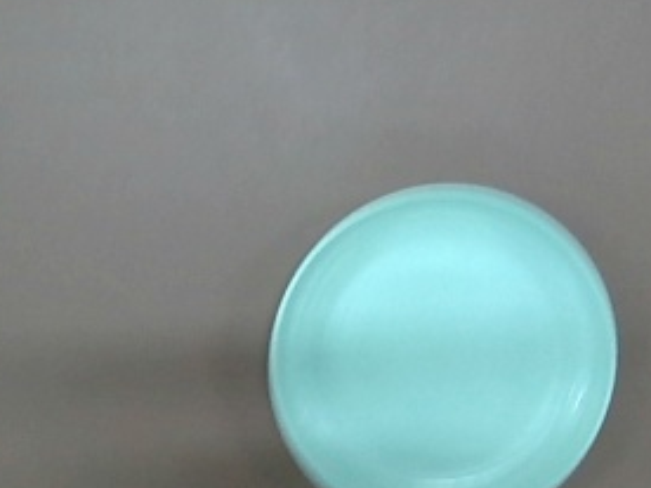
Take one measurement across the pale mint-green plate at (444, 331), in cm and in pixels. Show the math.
Real size ≈ 19.7 cm
Opposite edges: (270, 359), (614, 359)
Size in pixels = 614 − 270 = 344 px
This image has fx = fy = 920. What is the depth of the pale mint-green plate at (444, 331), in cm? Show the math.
Depth = focal length × real size ÷ size in pixels = 920 × 19.7 ÷ 344 = 52.7 cm
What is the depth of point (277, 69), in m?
0.52
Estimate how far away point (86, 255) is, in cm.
52.5
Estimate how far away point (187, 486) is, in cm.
53.9
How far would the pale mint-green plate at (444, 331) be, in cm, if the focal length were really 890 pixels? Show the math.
Depth = focal length × real size ÷ size in pixels = 890 × 19.7 ÷ 344 = 51.0 cm
